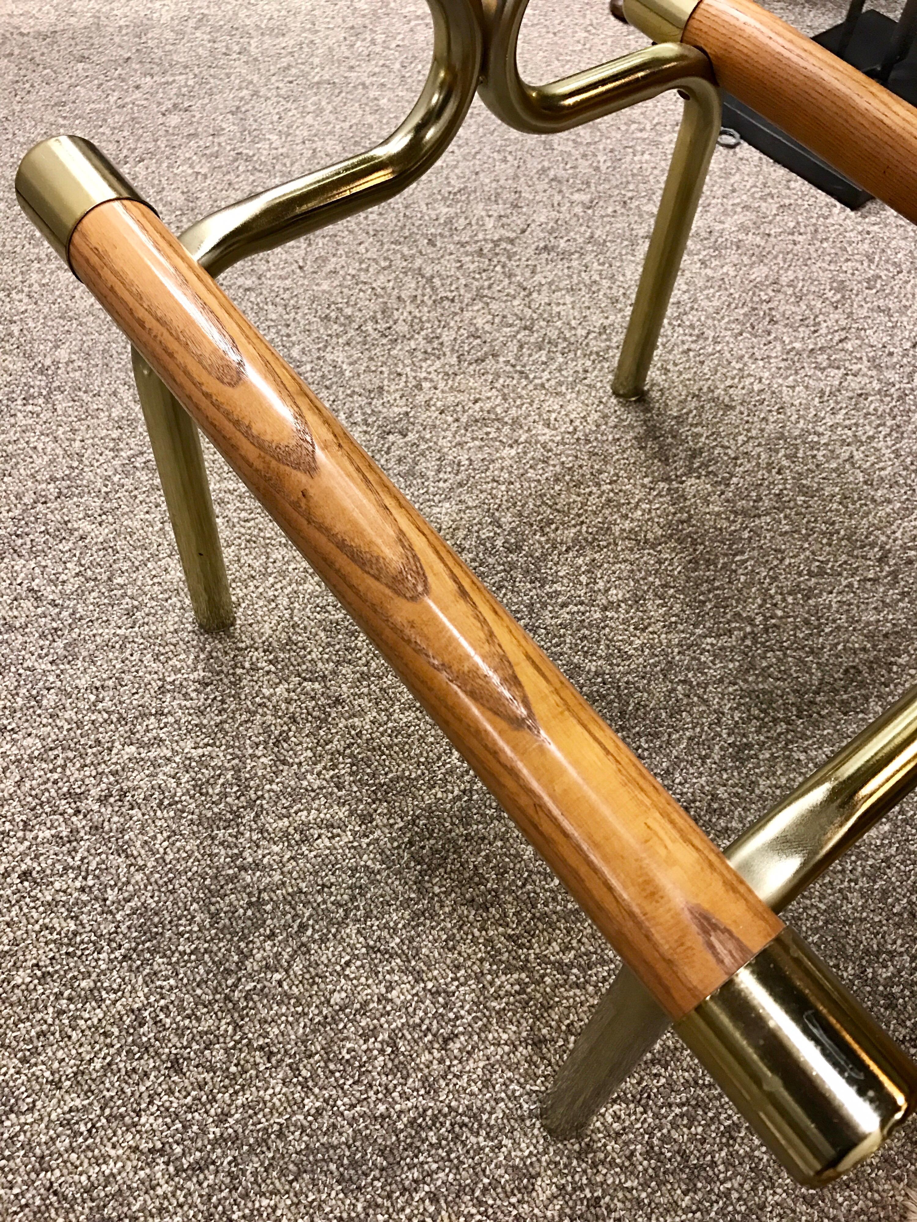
<question>How far should the jaws open to grab the oak wood rail seen at (437,622)?
[a] 1.3 inches
[b] 2.0 inches</question>
<answer>b</answer>
<question>Determine whether the brass end cap seen at (68,186) is narrower than 2 inches.
[a] Yes
[b] No</question>
<answer>b</answer>
<question>Hey, how wide's the brass tube leg seen at (670,236)?
[a] 1.6 inches
[b] 0.9 inches
[c] 2.8 inches</question>
<answer>b</answer>
<question>Which one's further back, the brass tube leg seen at (670,236) or the brass end cap seen at (68,186)?
[a] the brass tube leg
[b] the brass end cap</question>
<answer>a</answer>
